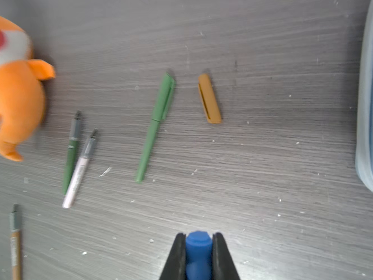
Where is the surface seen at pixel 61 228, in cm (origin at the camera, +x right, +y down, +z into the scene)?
(-19.7, 13.1, 32.0)

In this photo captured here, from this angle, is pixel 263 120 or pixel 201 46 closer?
pixel 263 120

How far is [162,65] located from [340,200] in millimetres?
250

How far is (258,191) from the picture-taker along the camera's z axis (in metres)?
0.20

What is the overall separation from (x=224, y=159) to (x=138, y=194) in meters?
0.13

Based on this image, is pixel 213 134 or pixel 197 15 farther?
pixel 197 15

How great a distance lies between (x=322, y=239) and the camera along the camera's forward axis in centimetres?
17.4

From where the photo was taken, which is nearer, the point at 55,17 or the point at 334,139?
the point at 334,139

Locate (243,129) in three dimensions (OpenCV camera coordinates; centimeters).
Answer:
(6.5, -1.1, 21.1)

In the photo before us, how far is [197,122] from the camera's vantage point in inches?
9.26

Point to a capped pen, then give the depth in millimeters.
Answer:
[155, 126], 251 millimeters

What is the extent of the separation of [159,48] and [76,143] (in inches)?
7.44

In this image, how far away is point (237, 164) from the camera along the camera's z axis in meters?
0.21

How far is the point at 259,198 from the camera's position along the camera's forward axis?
0.20 metres

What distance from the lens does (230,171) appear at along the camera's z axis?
0.704 feet

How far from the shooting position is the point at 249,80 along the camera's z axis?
0.697 feet

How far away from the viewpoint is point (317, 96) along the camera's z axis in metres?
0.18

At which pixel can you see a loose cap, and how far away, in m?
(209, 99), 0.219 m

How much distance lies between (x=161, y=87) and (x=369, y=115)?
21.4 cm
